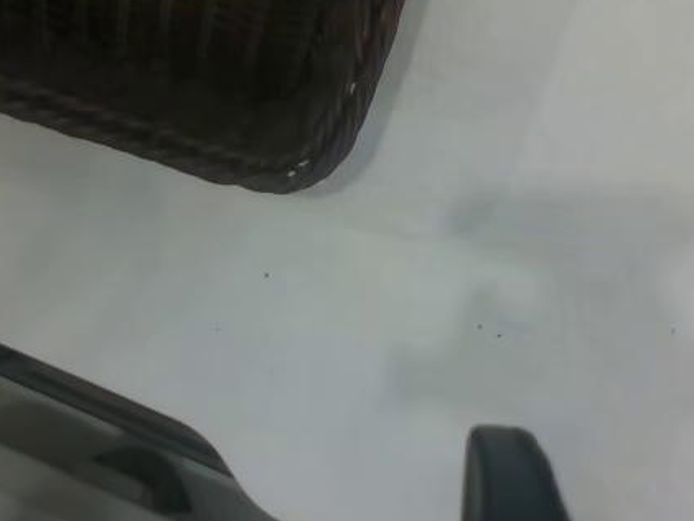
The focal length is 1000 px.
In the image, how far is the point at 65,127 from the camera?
401mm

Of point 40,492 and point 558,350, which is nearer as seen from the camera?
point 558,350

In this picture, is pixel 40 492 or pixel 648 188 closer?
pixel 648 188

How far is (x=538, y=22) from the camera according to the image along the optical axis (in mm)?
478

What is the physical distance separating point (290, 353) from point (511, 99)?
0.530 ft

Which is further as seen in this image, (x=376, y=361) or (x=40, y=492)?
(x=40, y=492)

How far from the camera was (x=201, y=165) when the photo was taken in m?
0.396

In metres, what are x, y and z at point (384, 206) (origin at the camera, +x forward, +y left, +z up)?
(0.487, -0.018, 0.026)

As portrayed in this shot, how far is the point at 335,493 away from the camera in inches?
19.45

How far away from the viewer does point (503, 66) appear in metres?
0.480

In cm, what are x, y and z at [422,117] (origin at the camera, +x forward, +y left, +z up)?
(48.4, -3.6, 6.9)

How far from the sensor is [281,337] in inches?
19.42

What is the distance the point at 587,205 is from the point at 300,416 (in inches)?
6.70

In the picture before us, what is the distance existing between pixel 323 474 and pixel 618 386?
0.146 meters

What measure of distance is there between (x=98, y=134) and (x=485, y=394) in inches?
8.68

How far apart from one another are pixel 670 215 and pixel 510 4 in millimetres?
123

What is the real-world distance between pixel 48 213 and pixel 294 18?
0.157 metres

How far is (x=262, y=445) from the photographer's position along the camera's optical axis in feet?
1.627

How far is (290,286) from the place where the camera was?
1.614 feet

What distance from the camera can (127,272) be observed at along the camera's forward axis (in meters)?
0.498

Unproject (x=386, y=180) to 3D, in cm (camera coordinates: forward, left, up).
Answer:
(48.6, -1.9, 3.9)
